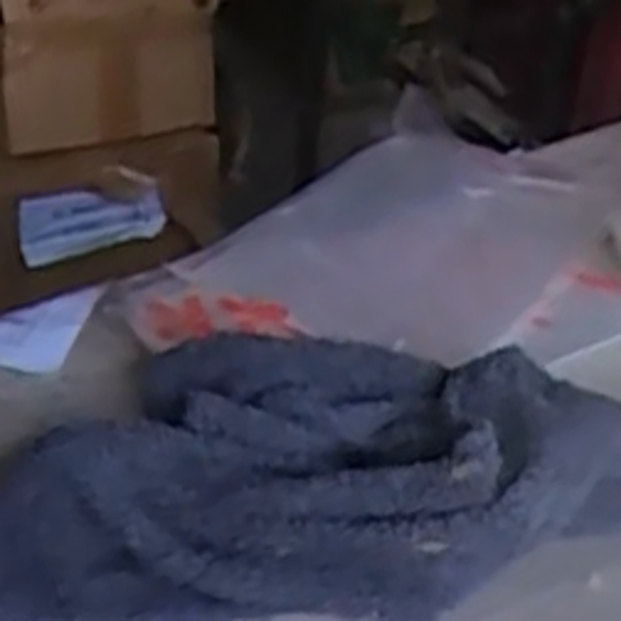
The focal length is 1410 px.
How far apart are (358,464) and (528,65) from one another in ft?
3.230

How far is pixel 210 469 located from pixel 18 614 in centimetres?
7.6

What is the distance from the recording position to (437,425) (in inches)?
17.95

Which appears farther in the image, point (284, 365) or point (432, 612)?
point (284, 365)

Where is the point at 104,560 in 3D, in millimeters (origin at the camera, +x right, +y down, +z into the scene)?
(-62, 76, 424)

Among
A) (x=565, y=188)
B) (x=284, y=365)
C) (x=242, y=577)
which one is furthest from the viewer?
(x=565, y=188)

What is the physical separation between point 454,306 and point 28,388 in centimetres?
16.5

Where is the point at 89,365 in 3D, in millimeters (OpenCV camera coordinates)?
(-82, 21, 529)

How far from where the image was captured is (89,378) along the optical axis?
51.7 cm

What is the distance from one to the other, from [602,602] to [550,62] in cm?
98.1

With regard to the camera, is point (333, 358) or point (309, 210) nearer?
point (333, 358)

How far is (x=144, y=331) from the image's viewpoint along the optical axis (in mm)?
537

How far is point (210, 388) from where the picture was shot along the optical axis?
48.0cm

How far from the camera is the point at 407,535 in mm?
423

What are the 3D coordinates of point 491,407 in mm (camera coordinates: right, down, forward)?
(59, 32, 457)

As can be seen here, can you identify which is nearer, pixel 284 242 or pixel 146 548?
pixel 146 548

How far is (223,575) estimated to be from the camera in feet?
1.389

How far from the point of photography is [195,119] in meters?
1.696

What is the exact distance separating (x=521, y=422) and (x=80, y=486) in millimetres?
142

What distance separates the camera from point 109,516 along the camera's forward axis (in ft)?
1.409

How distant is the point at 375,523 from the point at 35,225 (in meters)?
1.221

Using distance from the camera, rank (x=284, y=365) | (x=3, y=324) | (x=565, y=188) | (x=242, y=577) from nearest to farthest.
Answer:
(x=242, y=577) < (x=284, y=365) < (x=3, y=324) < (x=565, y=188)

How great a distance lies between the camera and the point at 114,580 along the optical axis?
42.2cm
